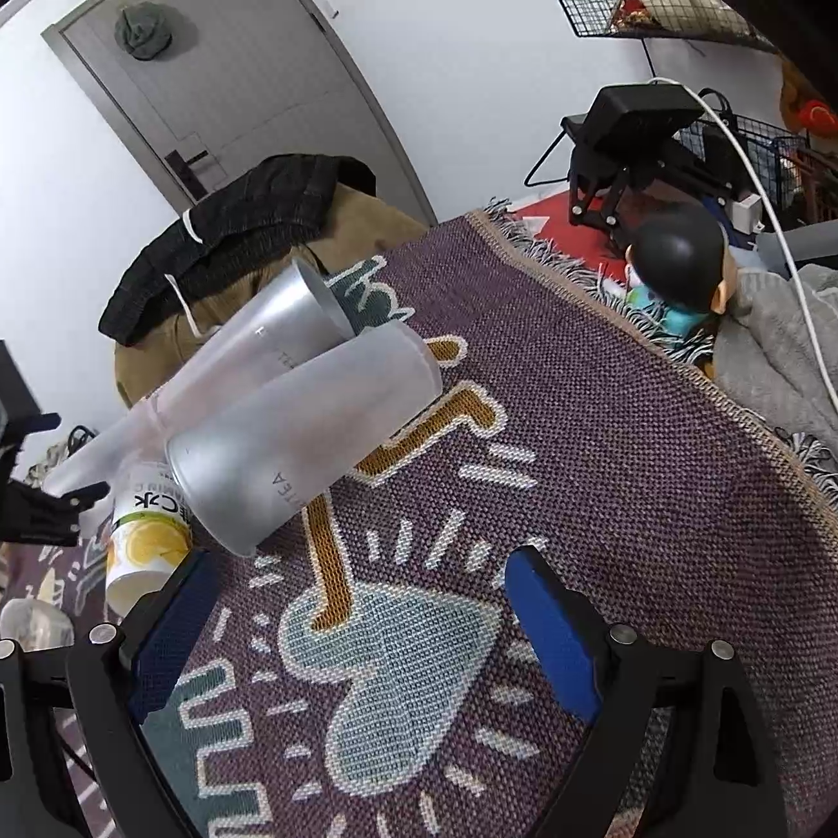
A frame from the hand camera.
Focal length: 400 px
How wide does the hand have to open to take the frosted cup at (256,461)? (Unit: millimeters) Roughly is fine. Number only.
67
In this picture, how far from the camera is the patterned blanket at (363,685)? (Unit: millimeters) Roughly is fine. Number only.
159
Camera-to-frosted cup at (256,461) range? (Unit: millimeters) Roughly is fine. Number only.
198
